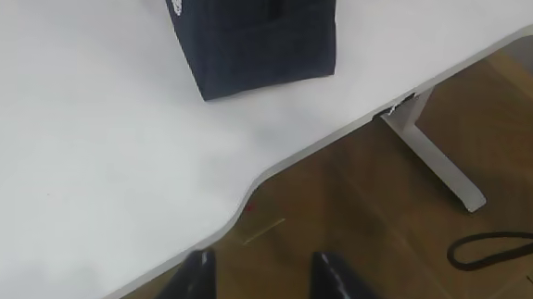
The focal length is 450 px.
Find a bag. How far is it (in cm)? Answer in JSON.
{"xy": [253, 16], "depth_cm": 32.0}
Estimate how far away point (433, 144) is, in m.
1.21
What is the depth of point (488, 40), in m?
0.45
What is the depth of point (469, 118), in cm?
128.5
